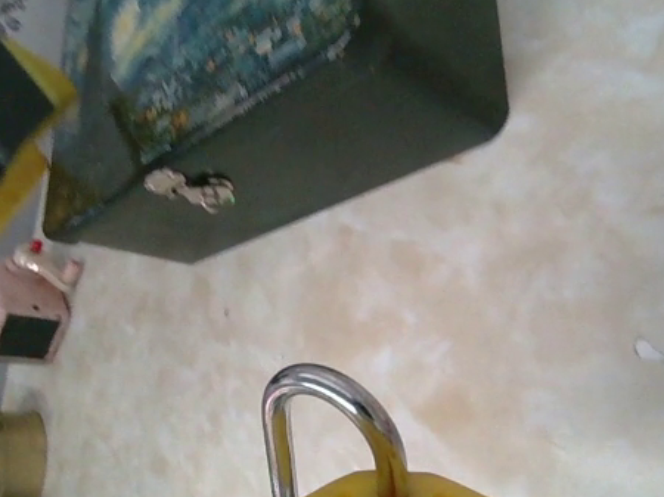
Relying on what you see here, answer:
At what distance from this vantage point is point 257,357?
1.015 ft

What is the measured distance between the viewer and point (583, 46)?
0.676 ft

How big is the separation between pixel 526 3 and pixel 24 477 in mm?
497

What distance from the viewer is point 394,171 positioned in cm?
25.0

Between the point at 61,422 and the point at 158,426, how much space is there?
0.531ft

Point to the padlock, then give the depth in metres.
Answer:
(354, 391), 0.080 metres

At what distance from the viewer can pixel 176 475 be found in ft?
1.13

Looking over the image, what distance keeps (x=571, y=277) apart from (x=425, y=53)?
88 millimetres

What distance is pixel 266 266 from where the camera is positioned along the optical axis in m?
0.32

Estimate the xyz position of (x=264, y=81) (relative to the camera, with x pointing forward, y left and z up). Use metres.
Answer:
(0.194, 0.021, 0.054)

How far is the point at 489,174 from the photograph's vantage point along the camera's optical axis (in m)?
0.23

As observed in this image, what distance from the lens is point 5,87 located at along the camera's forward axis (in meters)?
0.26

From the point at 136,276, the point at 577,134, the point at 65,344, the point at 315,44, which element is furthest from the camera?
the point at 65,344

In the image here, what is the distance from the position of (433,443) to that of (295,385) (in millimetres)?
149

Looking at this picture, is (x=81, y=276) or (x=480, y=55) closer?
(x=480, y=55)

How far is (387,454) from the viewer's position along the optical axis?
78 millimetres

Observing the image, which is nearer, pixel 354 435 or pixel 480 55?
pixel 480 55

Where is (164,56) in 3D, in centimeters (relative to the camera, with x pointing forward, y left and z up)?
(25.6, 7.0, 8.0)
